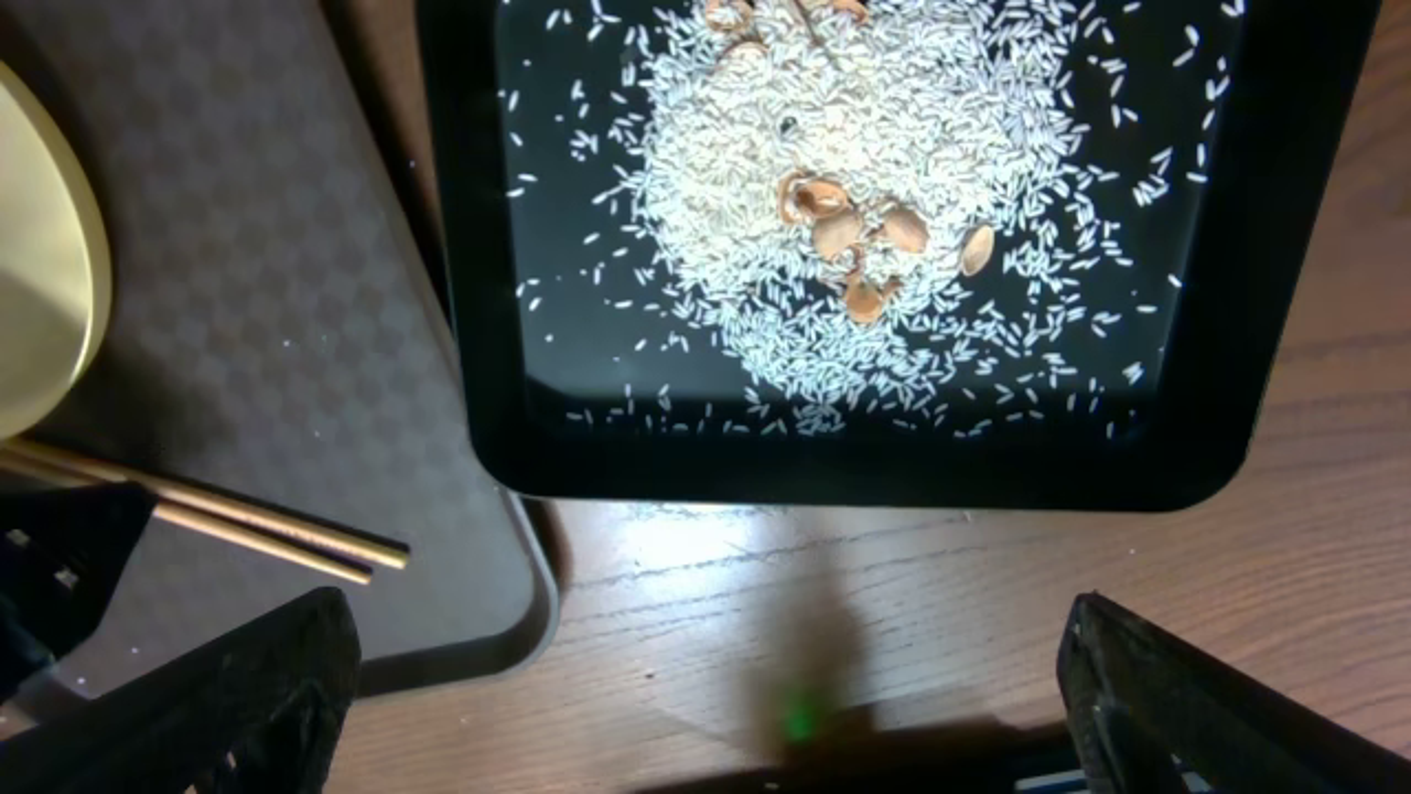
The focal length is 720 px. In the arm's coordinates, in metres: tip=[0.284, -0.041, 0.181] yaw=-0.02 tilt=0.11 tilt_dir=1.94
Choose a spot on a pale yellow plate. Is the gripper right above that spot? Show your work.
Pale yellow plate: pixel (56, 267)
Going straight down, the gripper lands at: (723, 327)
Gap right in the image: about -0.266 m
Gap up in the image: about 0.021 m
Image right, in the arm's axes = (cos(yaw), sin(yaw)) = (cos(-0.02), sin(-0.02)) = (1.000, -0.020)
Image up, in the arm's axes = (-sin(yaw), cos(yaw)) = (0.020, 1.000)
Move = gap right * image right + gap up * image up = -0.266 * (1.000, -0.020) + 0.021 * (0.020, 1.000) = (-0.266, 0.026) m
New position = tip + move = (0.284, -0.041) + (-0.266, 0.026) = (0.018, -0.015) m
Length of the move = sqrt((-0.266)^2 + 0.026^2) = 0.267 m
Lined up (within 0.02 m)? 0.267 >= 0.02, so no
